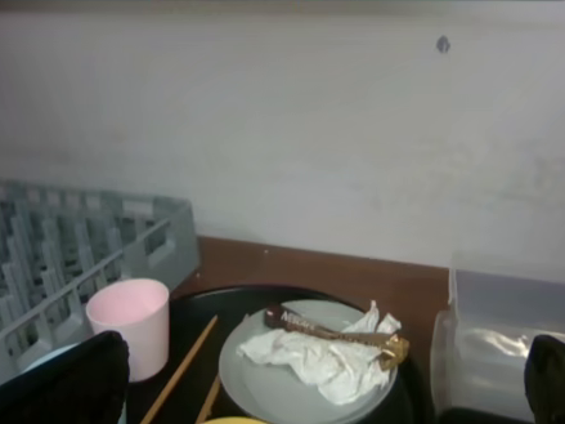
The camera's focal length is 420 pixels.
Which way, left or right, should the wooden chopstick at (201, 339) be dragged across the image to reach the round black tray at (403, 414)?
Right.
right or left: where does the round black tray at (403, 414) have to go to get to the plate at (264, 388)?
Left.
On the screen, to get to the round black tray at (403, 414), which vertical direction does the wooden chopstick at (201, 339) need to take?
Down.
Does a forward move of 10 cm take the gripper's fingertips past the plate at (264, 388)? Answer yes or no.
No.
